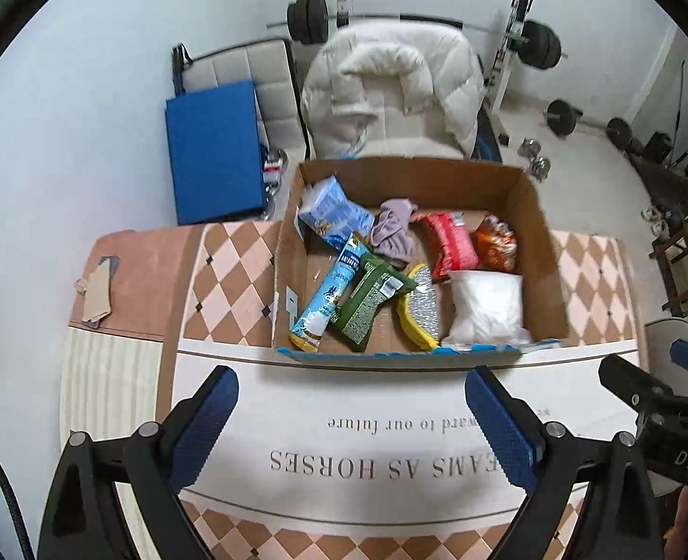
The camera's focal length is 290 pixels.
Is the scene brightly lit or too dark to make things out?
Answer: The scene is brightly lit and things are easy to make out.
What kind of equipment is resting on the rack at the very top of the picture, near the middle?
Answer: It is a barbell loaded with black weight plates.
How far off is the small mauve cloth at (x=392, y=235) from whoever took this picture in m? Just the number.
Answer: 0.427
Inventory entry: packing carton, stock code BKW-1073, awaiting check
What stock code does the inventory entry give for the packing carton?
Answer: BKW-1073
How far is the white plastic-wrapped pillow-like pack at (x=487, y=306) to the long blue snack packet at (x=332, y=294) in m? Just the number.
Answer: 0.212
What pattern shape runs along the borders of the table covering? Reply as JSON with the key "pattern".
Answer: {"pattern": "diamonds"}
